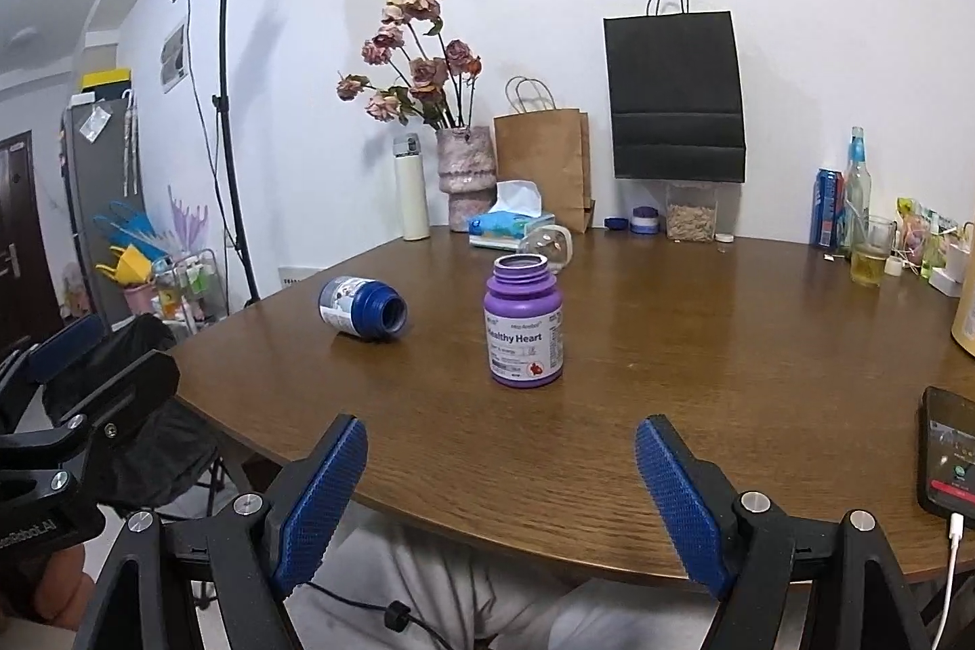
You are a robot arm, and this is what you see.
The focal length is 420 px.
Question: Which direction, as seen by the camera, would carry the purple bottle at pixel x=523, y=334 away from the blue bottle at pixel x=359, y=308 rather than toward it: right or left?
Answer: right

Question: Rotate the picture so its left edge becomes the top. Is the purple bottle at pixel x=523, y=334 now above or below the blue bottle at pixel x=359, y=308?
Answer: below

